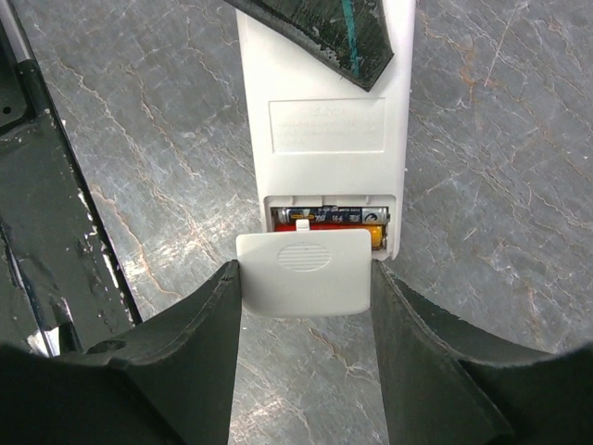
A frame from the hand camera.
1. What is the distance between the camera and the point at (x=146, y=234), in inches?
11.7 in
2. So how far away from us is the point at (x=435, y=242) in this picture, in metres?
0.283 m
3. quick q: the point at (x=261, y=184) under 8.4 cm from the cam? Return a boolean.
false
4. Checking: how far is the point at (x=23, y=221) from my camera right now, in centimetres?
30.1 cm
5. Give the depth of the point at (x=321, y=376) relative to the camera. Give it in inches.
10.7 in
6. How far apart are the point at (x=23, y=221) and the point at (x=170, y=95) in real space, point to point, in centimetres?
14.3 cm
